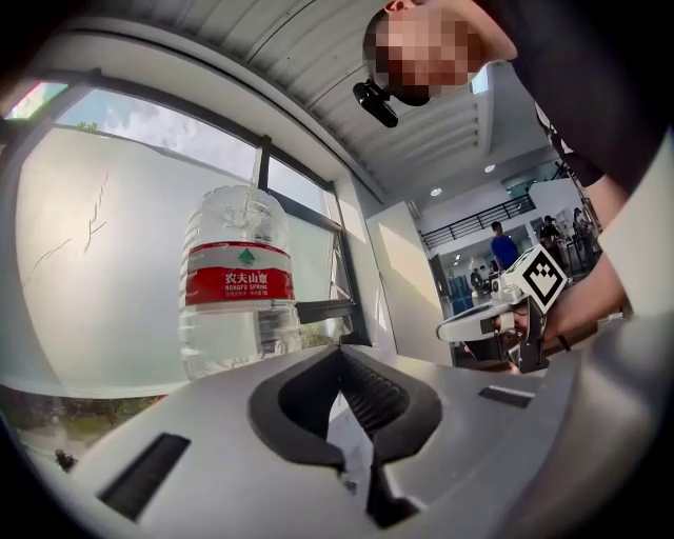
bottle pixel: (239, 283)
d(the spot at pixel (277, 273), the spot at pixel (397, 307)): 115 cm
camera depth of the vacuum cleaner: Not found
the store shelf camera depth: Not in this picture
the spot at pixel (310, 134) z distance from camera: 121 cm
